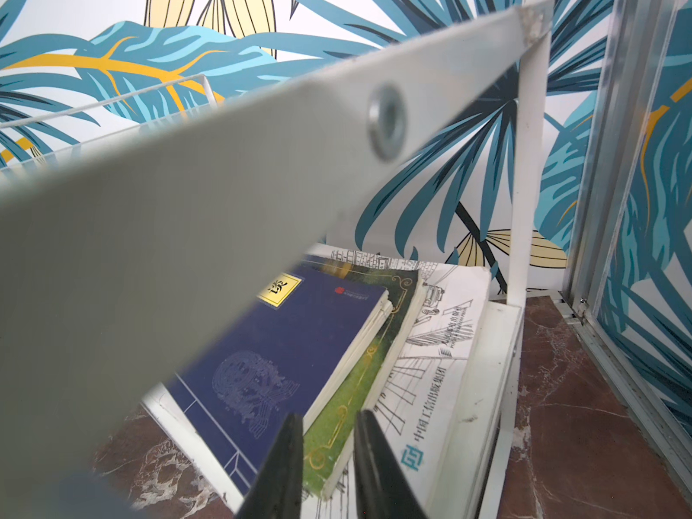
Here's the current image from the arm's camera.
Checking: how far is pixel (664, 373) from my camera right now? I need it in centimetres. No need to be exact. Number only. 36
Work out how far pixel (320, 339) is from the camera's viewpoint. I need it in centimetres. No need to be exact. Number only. 20
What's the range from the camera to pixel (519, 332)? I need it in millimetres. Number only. 194
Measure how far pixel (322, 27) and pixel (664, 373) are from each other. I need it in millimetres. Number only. 552
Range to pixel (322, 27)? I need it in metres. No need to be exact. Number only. 0.35
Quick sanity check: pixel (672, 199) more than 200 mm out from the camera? Yes.
